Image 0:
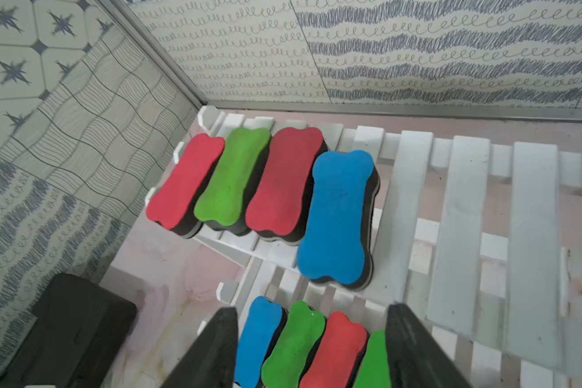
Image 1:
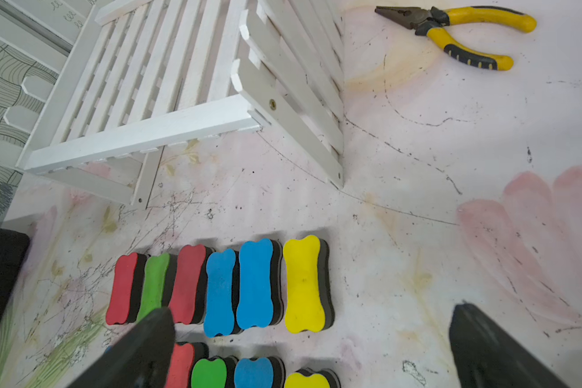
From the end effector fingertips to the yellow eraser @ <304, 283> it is 168 mm.
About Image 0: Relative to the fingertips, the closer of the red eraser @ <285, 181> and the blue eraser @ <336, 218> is the blue eraser.
